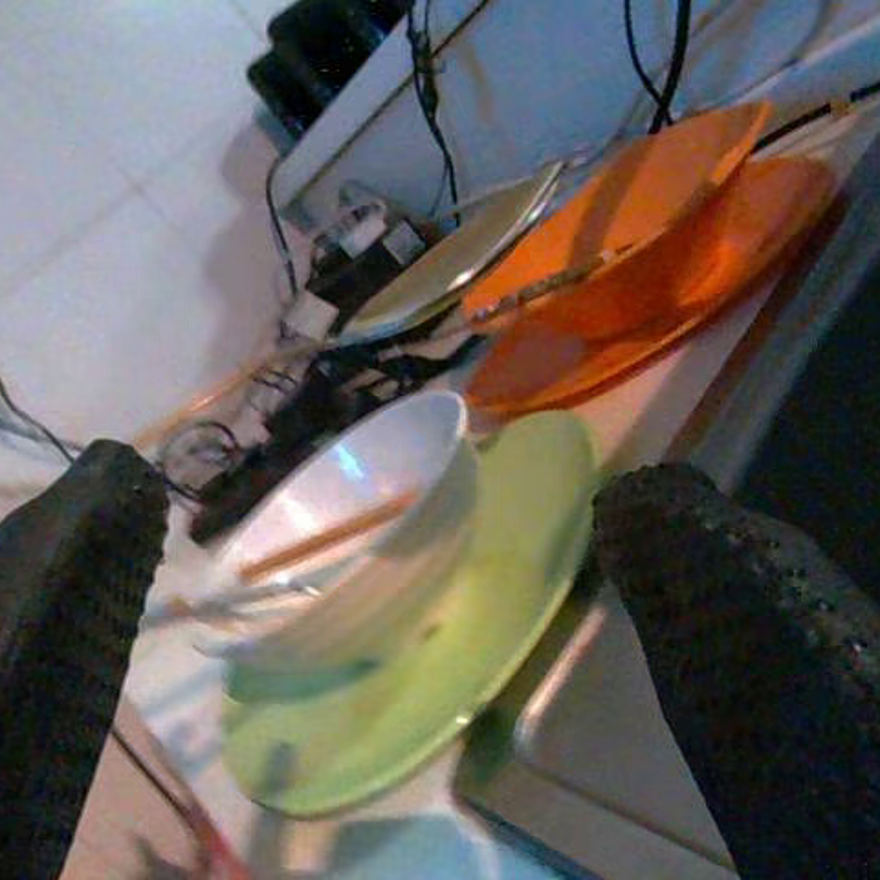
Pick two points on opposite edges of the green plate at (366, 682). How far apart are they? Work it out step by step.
Actual size ~ 19.2 cm
Endpoints: (244, 790), (595, 482)
Apparent size = sqrt((595 - 244)**2 + (790 - 482)**2) = 467 px
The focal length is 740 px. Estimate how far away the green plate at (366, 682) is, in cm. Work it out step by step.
Distance = focal length * actual size / apparent size = 740 * 19.2 / 467 = 30.4 cm
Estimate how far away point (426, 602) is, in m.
0.28
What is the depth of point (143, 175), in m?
0.84
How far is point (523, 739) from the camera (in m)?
0.23
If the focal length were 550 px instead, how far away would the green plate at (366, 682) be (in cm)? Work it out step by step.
Distance = focal length * actual size / apparent size = 550 * 19.2 / 467 = 22.6 cm
